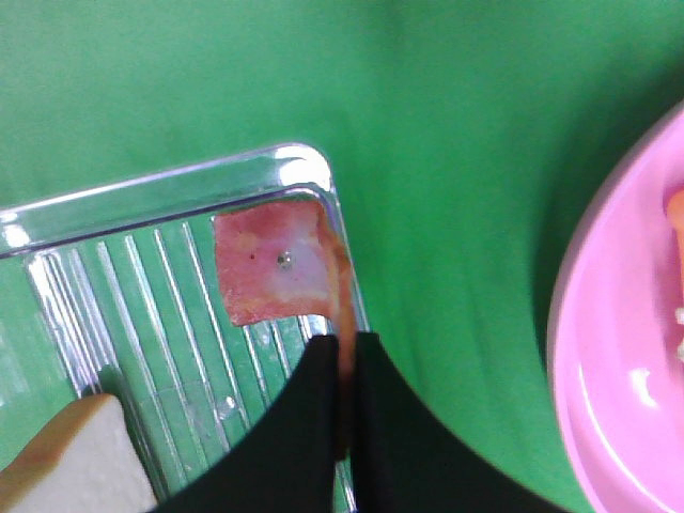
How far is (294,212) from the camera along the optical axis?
188 mm

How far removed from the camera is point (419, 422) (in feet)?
0.266

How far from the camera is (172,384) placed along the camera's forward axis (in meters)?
0.214

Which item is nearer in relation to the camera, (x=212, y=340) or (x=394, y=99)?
(x=394, y=99)

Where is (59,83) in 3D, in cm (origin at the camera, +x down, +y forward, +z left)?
(-5.3, 18.8, 9.9)

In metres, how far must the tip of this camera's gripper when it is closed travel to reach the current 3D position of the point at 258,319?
0.083

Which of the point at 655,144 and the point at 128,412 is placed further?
the point at 128,412

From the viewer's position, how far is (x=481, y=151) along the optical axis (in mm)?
187

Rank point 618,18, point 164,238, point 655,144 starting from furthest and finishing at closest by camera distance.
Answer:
point 164,238 → point 618,18 → point 655,144

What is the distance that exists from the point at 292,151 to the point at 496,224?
0.079 metres

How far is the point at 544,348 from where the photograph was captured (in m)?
0.204

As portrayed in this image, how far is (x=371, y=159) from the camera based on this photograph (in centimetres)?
19.0

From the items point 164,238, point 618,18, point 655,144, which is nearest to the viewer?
point 655,144

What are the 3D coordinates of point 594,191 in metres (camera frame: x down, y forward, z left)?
(-0.015, 0.189, -0.091)

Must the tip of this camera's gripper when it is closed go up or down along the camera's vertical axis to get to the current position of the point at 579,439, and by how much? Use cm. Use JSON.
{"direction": "down", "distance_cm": 4.0}

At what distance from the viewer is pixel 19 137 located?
19.4cm

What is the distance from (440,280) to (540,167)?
5.4cm

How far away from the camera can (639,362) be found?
0.647 feet

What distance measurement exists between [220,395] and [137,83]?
124 mm

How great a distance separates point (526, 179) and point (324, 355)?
0.118 metres

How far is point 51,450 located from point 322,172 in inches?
5.19

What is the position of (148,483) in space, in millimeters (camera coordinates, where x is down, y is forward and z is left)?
(103, 218, 79)

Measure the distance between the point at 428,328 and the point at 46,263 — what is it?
0.488ft

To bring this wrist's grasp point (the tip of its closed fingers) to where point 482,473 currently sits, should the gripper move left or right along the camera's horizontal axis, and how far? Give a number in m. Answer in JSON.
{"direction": "right", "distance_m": 0.018}

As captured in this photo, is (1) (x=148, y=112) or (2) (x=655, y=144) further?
(1) (x=148, y=112)

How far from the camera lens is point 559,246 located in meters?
0.194

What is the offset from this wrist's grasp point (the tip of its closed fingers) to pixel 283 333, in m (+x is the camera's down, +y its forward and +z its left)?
(0.008, 0.086, 0.022)
